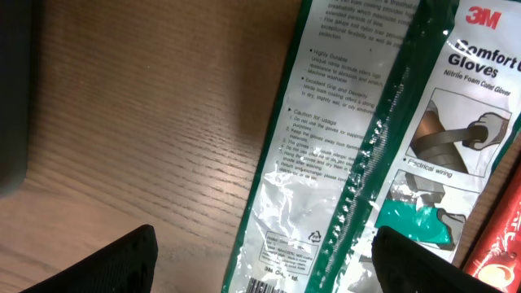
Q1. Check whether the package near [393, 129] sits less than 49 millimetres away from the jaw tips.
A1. Nope.

